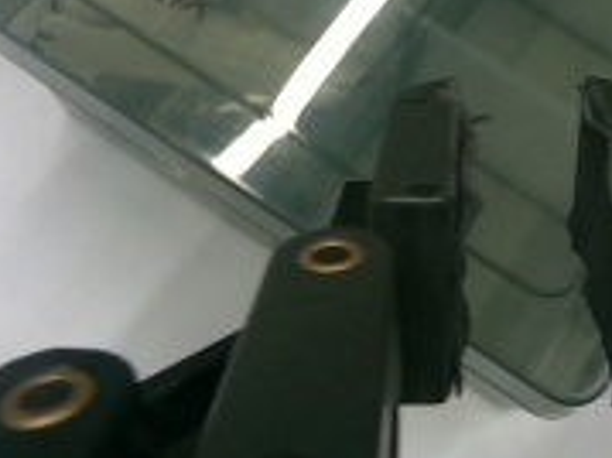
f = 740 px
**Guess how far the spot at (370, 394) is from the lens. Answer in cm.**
6.1 cm

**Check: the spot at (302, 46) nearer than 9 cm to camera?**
No

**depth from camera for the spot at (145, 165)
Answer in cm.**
18.3 cm

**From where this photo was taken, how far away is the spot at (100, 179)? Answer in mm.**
183 mm

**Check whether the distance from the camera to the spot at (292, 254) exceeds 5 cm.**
Yes

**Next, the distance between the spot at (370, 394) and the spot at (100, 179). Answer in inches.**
5.3 in

